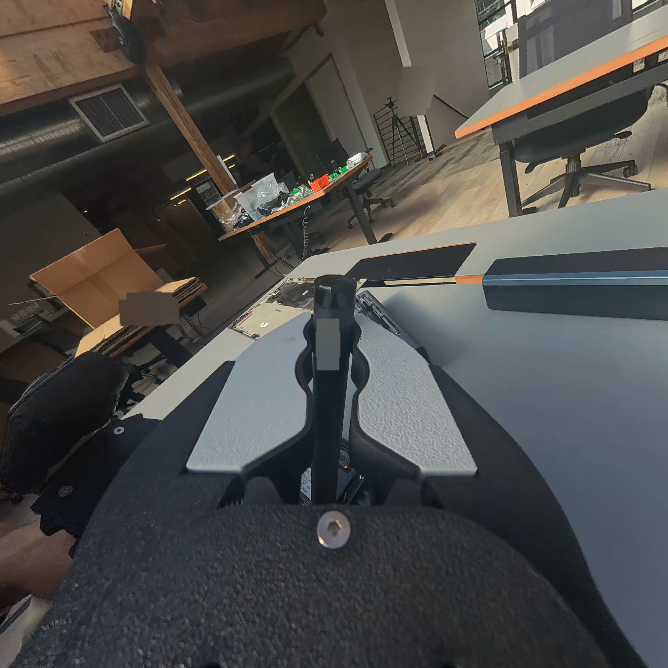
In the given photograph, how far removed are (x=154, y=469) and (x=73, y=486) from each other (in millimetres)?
166

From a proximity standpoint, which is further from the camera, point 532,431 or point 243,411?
point 532,431

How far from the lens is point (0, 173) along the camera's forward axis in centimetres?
340.8

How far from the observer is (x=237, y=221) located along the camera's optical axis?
350.0 centimetres

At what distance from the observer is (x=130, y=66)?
3506 millimetres

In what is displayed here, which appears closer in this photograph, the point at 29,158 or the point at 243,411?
the point at 243,411

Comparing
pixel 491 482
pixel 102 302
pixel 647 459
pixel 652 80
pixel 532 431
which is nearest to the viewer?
pixel 491 482

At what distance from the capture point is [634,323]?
223mm

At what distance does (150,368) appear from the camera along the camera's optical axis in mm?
3400

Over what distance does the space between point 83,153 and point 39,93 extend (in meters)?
0.95

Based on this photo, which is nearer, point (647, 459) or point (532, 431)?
point (647, 459)

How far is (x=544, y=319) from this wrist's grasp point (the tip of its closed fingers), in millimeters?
237

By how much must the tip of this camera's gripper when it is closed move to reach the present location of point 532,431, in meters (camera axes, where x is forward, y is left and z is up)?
(0.055, -0.141, -0.078)

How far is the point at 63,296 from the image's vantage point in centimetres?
185.8

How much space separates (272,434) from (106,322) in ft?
8.10

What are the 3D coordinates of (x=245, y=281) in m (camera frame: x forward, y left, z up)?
(4.535, 1.427, 0.847)

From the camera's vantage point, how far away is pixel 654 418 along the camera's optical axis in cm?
17.3

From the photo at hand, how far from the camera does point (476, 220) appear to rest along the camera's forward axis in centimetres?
226.3

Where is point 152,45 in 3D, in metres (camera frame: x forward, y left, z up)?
(3.617, 2.341, 3.720)

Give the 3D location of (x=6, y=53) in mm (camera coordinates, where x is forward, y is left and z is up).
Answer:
(2859, 3342, 2859)

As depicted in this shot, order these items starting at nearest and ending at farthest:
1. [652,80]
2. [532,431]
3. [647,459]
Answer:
[647,459]
[532,431]
[652,80]

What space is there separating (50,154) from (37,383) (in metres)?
5.42

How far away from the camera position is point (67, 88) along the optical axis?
3189 mm

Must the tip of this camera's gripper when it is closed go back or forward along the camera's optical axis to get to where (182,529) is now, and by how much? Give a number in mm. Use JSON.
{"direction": "back", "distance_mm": 95}

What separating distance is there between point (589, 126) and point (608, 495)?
1925mm

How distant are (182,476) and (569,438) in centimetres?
23.0

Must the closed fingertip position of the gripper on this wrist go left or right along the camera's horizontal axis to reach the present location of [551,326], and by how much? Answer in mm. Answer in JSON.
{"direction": "right", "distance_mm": 200}
